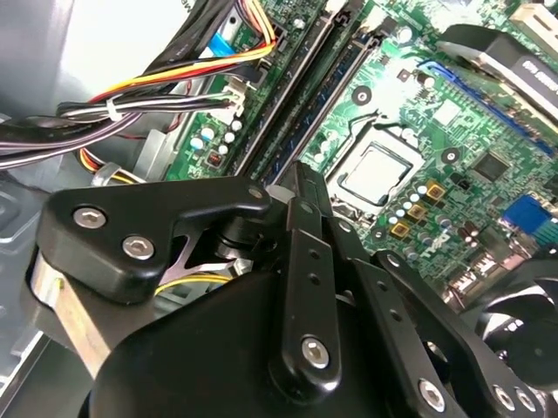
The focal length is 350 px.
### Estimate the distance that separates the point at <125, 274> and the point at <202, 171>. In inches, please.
6.7 inches.

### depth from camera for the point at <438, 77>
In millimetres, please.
202 millimetres.

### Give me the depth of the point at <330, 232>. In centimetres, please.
12.4 centimetres.

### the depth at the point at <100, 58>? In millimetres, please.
213 millimetres.

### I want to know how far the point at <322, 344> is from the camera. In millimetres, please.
67 millimetres.

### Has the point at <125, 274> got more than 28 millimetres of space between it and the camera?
Yep.

